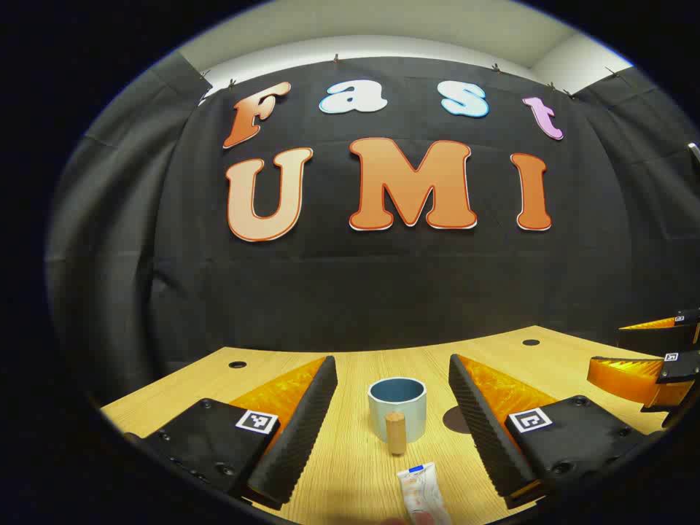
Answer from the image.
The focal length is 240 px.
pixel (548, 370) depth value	330 millimeters
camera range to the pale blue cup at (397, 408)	240 millimeters
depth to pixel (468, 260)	679 millimeters
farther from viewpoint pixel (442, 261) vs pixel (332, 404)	Pixel (442, 261)
